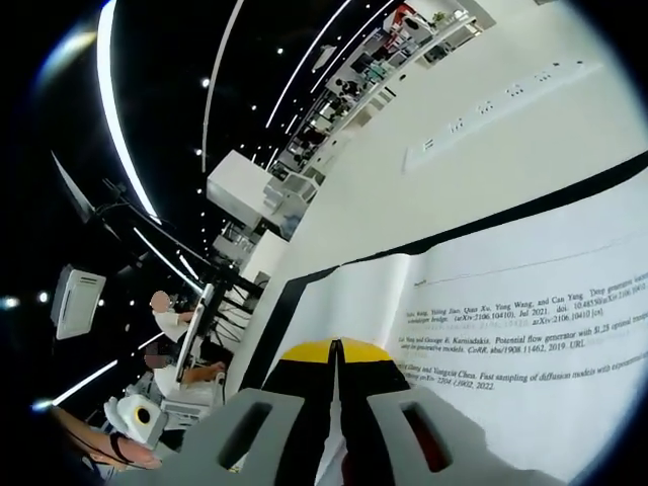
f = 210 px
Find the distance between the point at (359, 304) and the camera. approx. 14.2 cm
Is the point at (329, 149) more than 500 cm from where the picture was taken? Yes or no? no
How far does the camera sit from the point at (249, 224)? approx. 453.0 cm
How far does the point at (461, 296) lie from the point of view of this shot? approx. 7.6 cm
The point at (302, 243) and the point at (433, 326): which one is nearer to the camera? the point at (433, 326)
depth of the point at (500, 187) approx. 9.6 cm
